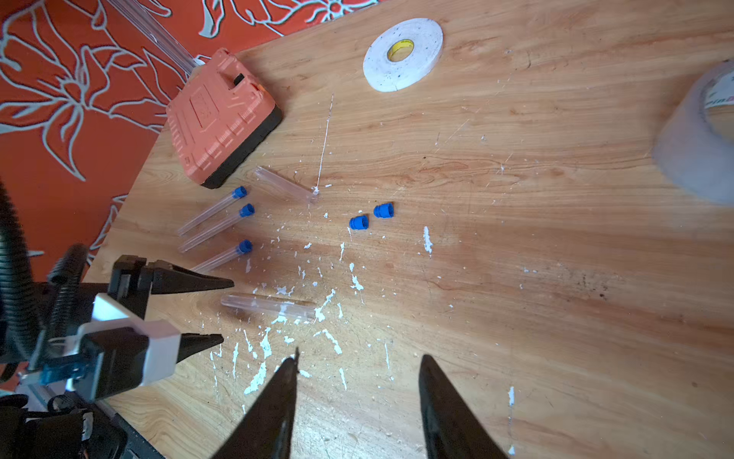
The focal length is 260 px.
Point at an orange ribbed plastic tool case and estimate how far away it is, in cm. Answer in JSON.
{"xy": [225, 113], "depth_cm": 44.6}
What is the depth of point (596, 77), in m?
0.27
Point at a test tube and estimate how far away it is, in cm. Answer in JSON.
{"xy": [238, 193], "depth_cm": 42.3}
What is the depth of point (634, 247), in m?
0.20
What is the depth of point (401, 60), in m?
0.39
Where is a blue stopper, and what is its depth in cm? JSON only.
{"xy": [383, 211], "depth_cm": 29.7}
